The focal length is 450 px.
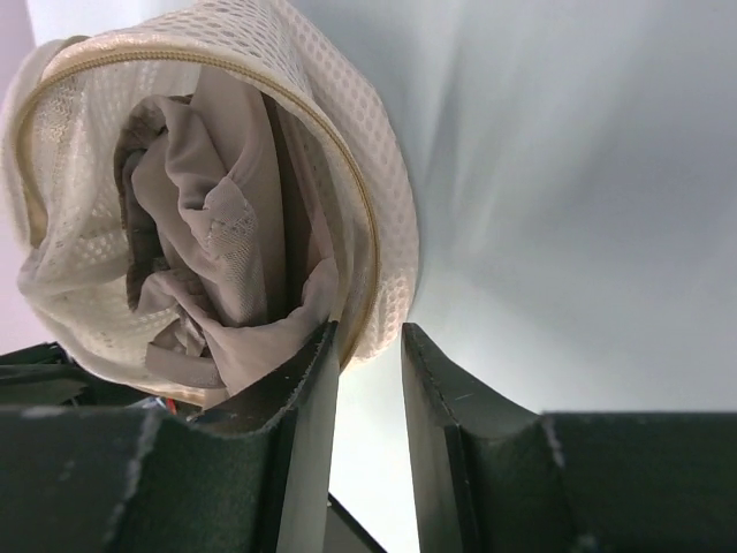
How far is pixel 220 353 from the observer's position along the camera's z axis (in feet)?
0.500

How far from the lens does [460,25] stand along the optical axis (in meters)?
0.147

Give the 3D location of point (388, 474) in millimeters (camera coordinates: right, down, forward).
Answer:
(12, 108, 240)

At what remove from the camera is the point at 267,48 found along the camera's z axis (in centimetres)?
13.6

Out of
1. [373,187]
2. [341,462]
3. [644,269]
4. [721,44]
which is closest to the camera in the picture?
[721,44]

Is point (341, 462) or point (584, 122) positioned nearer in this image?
point (584, 122)

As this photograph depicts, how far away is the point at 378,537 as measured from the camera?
10.38 inches

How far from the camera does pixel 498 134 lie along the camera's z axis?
14.8 cm

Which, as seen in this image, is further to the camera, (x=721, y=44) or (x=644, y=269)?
(x=644, y=269)

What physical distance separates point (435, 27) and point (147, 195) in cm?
11.6

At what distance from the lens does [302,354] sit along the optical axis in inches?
4.36

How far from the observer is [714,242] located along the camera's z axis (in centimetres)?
11.6

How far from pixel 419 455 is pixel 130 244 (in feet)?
0.470

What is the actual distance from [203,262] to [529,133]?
112mm

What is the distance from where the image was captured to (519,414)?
7.4cm

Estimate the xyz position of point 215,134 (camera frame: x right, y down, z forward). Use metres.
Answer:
(-0.051, -0.048, 0.154)

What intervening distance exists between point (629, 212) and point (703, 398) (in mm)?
58
